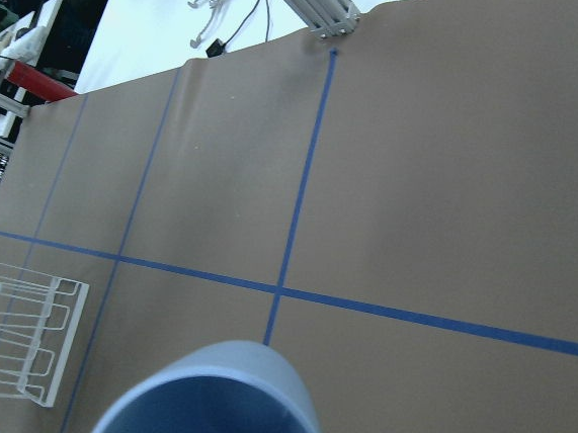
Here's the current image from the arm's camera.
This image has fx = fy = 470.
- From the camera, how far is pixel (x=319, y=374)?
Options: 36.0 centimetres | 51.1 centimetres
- 51.1 centimetres
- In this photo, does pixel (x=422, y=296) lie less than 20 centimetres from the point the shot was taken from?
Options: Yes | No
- No
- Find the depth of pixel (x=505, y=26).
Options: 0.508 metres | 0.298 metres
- 0.508 metres
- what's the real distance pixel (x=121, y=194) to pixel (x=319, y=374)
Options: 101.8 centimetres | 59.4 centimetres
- 59.4 centimetres
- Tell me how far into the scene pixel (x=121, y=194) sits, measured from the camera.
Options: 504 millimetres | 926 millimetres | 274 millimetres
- 926 millimetres
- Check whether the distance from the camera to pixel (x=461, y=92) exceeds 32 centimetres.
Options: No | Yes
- Yes
